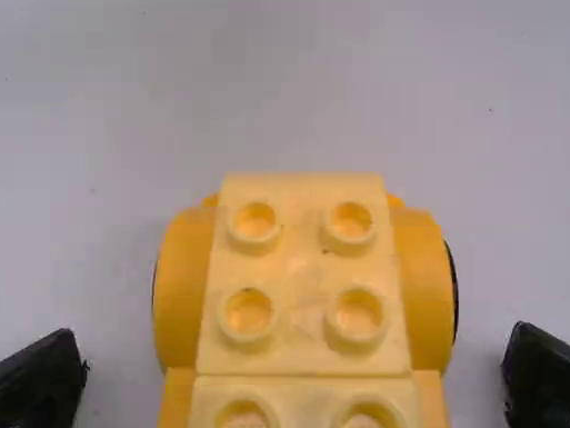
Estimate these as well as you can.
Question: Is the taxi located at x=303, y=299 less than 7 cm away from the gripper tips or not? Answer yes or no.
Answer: yes

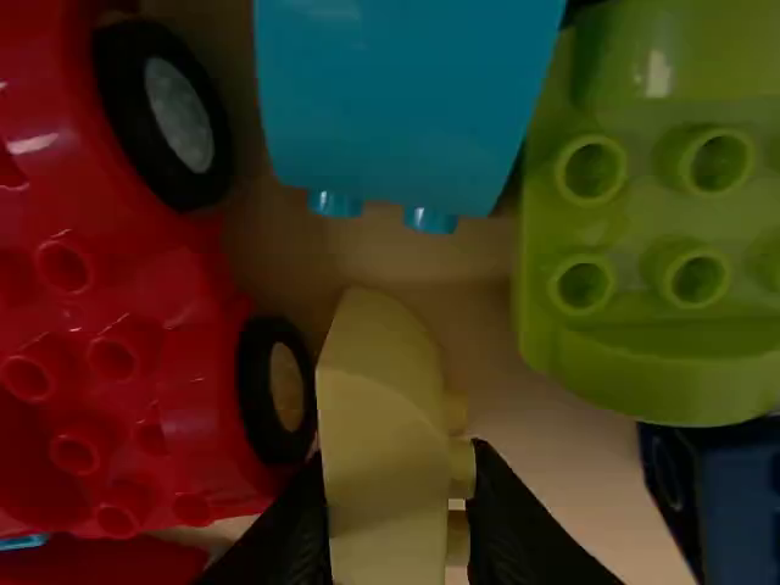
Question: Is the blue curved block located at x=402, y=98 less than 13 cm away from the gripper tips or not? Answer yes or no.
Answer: yes

